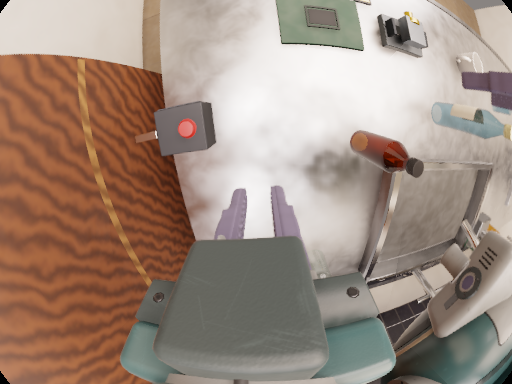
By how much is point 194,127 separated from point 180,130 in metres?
0.026

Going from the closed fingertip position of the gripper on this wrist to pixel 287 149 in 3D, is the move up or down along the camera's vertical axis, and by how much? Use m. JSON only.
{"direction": "up", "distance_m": 0.096}

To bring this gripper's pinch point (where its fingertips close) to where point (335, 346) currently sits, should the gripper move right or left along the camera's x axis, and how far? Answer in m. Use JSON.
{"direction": "right", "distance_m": 0.018}

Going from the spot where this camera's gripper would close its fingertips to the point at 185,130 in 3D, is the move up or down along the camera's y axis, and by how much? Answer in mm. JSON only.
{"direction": "up", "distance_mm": 112}

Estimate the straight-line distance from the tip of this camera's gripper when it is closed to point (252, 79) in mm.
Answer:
289

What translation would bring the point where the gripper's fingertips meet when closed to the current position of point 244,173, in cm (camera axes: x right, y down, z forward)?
(-2.9, -4.5, 25.7)

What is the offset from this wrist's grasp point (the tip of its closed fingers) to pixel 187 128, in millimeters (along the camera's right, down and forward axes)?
(-123, -115, 135)

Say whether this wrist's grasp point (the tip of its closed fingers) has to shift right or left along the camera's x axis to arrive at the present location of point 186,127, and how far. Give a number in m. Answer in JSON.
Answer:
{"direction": "left", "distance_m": 0.125}

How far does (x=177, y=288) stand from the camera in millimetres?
35

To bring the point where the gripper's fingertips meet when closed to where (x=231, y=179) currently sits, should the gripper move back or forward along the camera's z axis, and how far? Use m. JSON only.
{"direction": "forward", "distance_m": 0.264}

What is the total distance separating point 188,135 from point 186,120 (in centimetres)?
2.8

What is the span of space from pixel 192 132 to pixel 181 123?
2.7 centimetres

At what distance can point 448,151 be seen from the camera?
0.372 m

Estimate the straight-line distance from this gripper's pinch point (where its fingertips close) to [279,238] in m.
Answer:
0.120

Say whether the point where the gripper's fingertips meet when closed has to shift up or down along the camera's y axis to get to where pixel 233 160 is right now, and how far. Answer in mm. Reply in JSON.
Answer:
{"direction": "up", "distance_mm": 73}

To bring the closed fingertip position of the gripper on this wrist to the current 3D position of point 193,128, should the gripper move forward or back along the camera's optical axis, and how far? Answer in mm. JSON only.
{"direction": "forward", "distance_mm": 138}

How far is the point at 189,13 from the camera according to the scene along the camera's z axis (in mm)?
265

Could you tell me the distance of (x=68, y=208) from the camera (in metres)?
0.198

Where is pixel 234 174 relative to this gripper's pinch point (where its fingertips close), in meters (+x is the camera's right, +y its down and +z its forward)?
(-0.052, -0.043, 0.259)

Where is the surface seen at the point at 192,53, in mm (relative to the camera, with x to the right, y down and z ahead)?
(-136, -296, 311)
